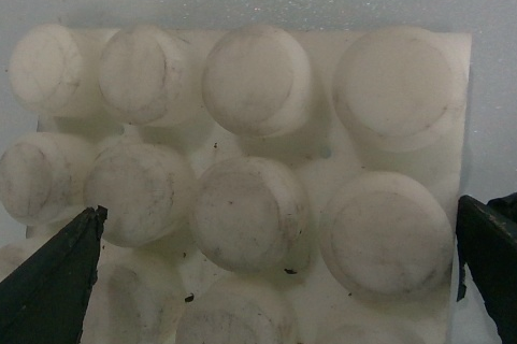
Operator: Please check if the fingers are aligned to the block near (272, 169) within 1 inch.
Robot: Yes.
